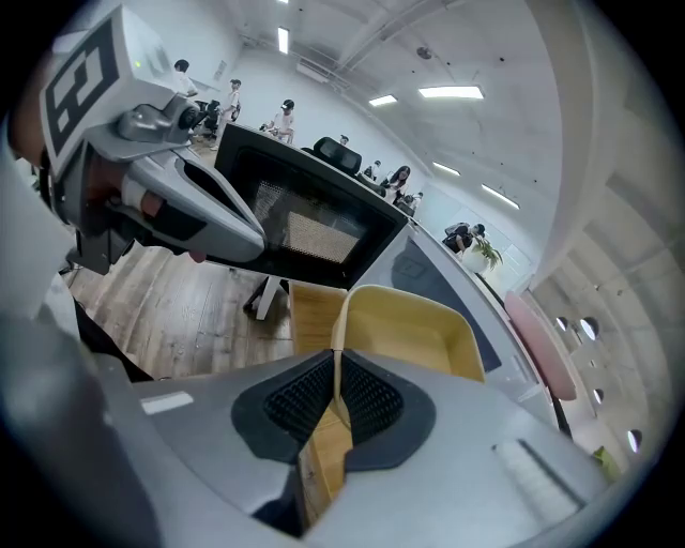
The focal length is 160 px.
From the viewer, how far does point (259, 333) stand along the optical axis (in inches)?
36.81

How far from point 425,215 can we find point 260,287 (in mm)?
5733

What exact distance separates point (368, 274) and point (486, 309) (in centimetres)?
26.0

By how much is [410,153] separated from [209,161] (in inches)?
215.80

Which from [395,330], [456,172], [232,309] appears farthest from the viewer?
[456,172]

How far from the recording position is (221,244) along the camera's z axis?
9.1cm

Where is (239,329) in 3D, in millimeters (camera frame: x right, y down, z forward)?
(-632, 363, 880)

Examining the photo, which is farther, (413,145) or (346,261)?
(413,145)

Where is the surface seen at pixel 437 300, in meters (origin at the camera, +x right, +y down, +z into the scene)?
(0.327, 0.099, 0.494)

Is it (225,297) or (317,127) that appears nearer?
(225,297)

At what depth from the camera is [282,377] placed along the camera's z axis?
2.67 inches

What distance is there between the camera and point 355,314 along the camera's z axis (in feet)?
0.500

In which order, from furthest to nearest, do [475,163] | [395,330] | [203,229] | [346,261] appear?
1. [475,163]
2. [346,261]
3. [395,330]
4. [203,229]

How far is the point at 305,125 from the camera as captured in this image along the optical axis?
3.428m

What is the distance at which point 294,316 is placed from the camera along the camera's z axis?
305 millimetres

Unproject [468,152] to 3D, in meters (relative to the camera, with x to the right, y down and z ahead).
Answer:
(3.434, -3.192, 3.057)

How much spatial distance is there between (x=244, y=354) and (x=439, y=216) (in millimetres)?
5965

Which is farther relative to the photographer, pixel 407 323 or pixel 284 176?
pixel 284 176

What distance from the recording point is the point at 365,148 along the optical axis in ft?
13.483

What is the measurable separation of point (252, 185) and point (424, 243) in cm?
30.4

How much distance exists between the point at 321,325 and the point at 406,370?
0.873 feet

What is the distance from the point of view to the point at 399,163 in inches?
177.45

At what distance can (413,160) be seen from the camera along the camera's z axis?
4449mm
